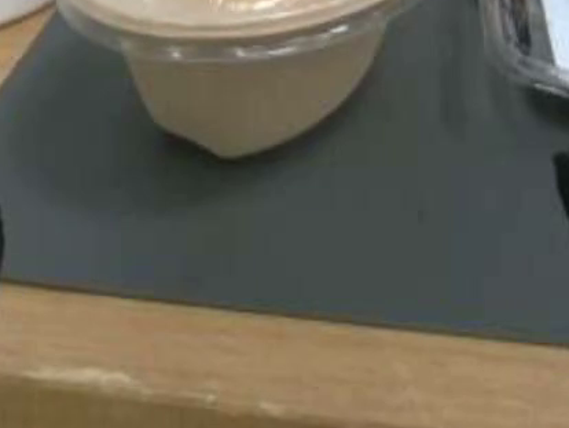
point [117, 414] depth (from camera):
8 in
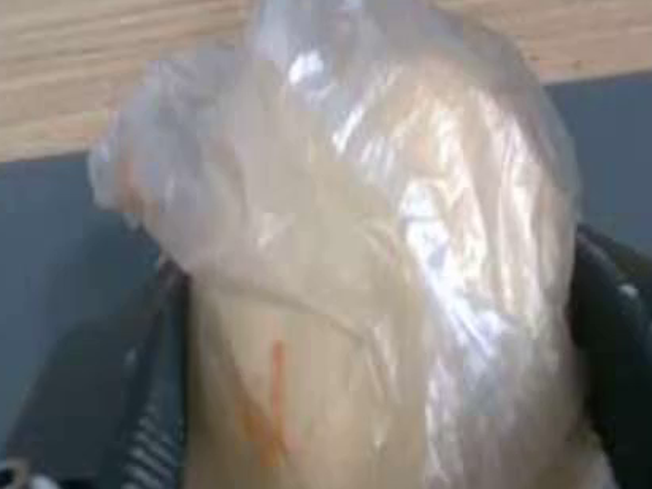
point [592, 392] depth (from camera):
4 in
